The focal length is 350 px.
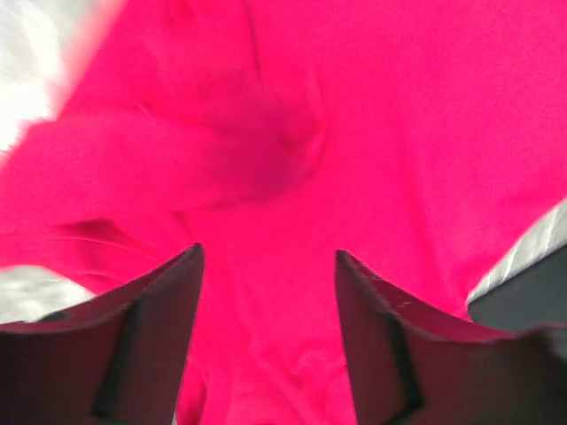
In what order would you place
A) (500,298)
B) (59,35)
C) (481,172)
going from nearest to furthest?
(59,35) → (481,172) → (500,298)

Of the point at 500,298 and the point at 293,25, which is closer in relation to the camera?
the point at 293,25

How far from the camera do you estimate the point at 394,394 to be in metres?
0.073

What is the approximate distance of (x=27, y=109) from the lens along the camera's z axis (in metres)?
0.185

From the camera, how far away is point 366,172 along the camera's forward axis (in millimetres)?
257

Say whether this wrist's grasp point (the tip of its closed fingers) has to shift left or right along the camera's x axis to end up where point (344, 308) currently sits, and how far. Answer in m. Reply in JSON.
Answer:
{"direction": "right", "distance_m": 0.030}

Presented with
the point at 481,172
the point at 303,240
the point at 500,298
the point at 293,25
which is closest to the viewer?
the point at 293,25

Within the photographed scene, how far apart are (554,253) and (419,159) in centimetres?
21.4

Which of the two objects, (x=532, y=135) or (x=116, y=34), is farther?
(x=532, y=135)

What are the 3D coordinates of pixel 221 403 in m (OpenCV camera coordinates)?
(-0.047, 0.148, 0.270)

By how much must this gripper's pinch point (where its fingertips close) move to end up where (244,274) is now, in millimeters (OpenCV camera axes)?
(-21, 26, 100)

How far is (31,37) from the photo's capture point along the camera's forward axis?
17.7 centimetres

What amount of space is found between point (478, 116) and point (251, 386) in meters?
0.282

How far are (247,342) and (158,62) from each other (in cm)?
20.1

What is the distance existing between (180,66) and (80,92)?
0.057 m

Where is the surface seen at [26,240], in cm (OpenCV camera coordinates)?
(-14.9, 1.5, 20.0)

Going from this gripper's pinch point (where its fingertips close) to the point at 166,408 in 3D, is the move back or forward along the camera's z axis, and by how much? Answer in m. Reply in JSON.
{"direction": "back", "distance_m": 0.041}

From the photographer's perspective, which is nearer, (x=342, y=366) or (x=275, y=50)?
(x=275, y=50)

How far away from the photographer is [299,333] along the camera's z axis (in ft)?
0.911

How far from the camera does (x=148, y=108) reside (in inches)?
7.96

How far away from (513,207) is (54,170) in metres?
0.365

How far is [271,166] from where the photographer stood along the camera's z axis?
0.767 ft

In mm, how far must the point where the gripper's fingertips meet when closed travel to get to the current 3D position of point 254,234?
95

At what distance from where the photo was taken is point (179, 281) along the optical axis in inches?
4.61

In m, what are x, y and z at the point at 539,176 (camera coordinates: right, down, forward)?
(0.237, -0.035, 0.315)

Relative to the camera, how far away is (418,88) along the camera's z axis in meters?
0.251

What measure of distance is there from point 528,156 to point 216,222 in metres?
0.278
